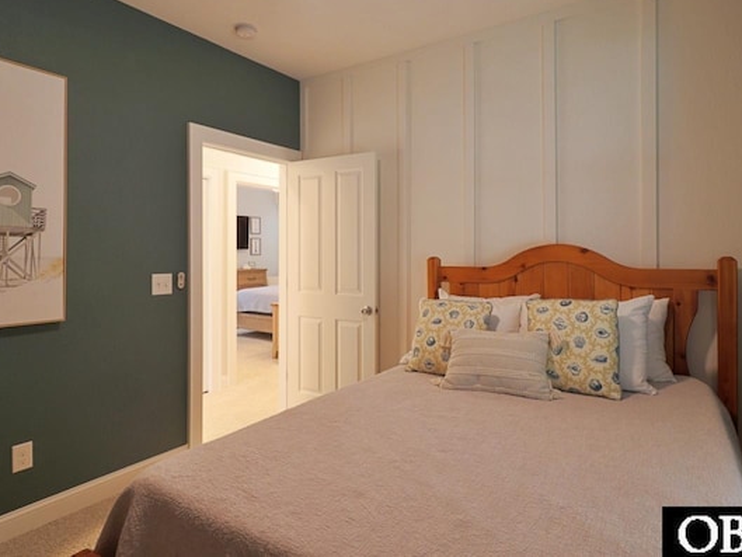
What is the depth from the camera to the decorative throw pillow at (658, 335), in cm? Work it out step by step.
Edge pixels: (655, 298), (661, 383)
Actual span across the line of sight ≈ 39.6 cm
Span in pixels = √((661 - 655)² + (383 - 298)²) = 85 px
Focal length ≈ 460 px
Depth = focal length · actual span / span in pixels = 460 · 39.6 / 85 = 214.3 cm
